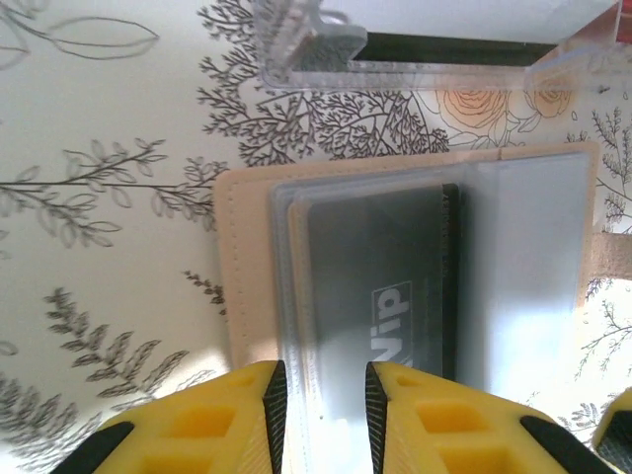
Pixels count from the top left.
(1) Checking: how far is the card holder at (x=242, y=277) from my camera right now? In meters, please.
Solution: 0.100m
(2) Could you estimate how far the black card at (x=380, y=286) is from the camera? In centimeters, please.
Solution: 11.3cm
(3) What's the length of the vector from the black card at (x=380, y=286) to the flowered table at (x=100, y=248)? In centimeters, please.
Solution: 7.4cm
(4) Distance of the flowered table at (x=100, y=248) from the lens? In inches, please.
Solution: 3.5in
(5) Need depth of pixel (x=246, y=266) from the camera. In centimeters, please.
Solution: 10.1cm
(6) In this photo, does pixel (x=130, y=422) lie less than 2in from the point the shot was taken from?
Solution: no
